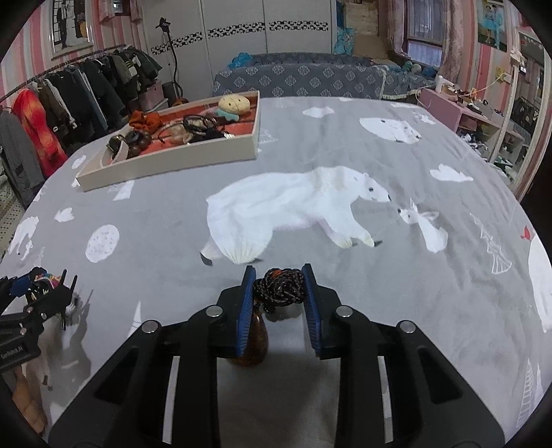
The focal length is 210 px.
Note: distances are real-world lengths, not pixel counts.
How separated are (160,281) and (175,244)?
0.039 m

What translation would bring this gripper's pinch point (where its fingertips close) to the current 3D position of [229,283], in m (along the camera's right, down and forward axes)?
(-0.036, 0.011, 0.021)

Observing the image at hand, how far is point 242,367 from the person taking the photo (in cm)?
10.7

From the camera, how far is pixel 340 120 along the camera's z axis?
328 millimetres

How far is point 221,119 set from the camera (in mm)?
345

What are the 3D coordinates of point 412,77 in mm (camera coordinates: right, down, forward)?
(1148, -1194, 1216)

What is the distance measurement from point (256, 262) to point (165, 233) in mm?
99

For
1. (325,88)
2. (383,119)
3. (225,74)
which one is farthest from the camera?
(325,88)

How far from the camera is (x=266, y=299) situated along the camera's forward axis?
0.110 meters

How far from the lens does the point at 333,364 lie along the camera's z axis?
103 millimetres

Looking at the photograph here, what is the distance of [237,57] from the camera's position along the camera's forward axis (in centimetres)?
225.8

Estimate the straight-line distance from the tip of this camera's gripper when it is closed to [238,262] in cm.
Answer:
4.5

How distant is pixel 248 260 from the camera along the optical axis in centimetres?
16.3

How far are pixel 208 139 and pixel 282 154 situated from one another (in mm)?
122

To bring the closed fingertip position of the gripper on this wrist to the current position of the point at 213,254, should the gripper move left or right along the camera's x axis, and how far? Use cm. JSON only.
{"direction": "left", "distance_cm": 5.3}

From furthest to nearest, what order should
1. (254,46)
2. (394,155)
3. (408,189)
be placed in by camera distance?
(254,46) → (394,155) → (408,189)

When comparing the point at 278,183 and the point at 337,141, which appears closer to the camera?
the point at 278,183

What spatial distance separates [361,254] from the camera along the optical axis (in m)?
0.155

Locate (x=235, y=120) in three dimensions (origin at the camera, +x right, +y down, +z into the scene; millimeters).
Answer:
(-72, -179, 350)

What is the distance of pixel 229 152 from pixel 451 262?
269 mm

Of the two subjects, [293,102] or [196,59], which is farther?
[196,59]

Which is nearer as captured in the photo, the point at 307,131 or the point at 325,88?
the point at 307,131

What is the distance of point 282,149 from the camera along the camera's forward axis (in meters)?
0.273

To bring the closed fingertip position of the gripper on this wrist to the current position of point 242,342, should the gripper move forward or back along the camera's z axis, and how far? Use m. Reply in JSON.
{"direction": "back", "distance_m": 0.064}

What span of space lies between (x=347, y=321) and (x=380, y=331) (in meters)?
0.014

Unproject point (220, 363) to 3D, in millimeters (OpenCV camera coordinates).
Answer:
(-35, 91, 109)

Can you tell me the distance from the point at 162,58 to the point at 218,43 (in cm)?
96.5
